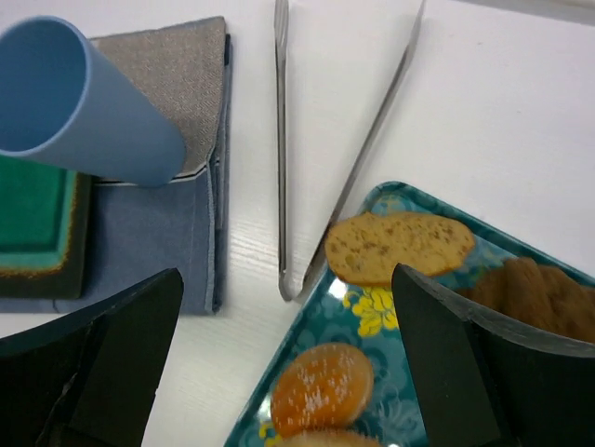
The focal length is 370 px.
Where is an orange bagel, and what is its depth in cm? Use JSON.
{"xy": [323, 391], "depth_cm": 23.0}
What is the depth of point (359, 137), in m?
0.319
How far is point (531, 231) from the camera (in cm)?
28.5
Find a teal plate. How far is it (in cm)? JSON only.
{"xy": [344, 312], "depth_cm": 28.9}
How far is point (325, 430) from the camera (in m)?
0.216
